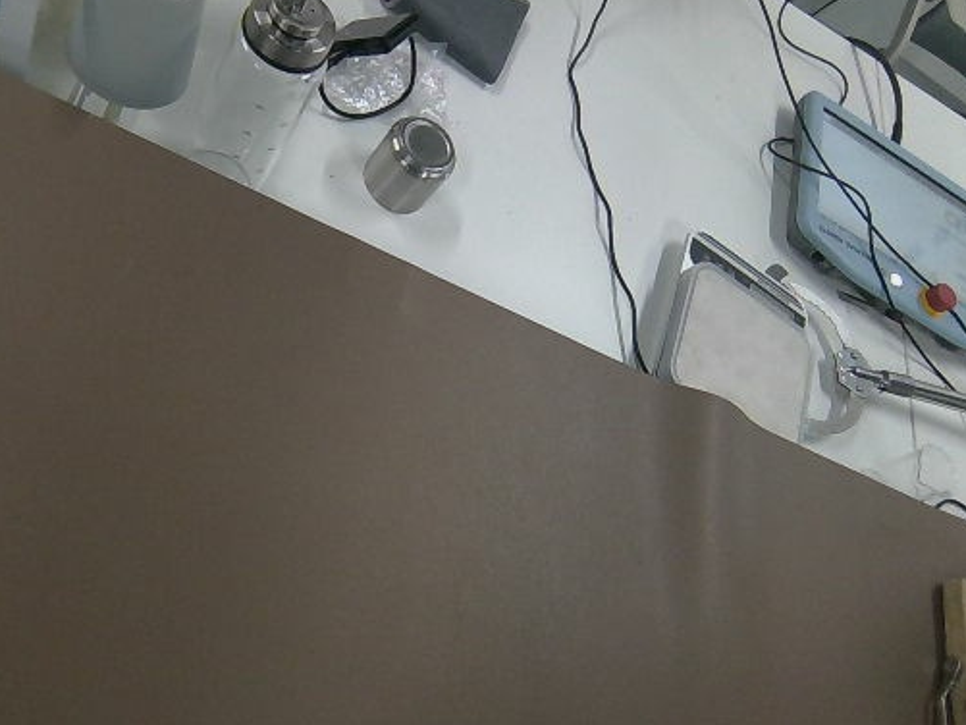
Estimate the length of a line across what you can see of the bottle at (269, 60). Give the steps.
Real size: about 5.0 cm
Edge pixels: (235, 45), (318, 83)
Size in pixels = sqrt((318 - 235)^2 + (83 - 45)^2) = 91 px
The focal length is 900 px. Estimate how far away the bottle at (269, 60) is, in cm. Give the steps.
Distance from the camera = focal length * real size / size in pixels = 900 * 5.0 / 91 = 49.5 cm
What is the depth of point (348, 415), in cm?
49.4
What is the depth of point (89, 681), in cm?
39.2
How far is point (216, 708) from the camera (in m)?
0.41
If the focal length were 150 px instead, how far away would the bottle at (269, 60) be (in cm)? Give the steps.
Distance from the camera = focal length * real size / size in pixels = 150 * 5.0 / 91 = 8.2 cm
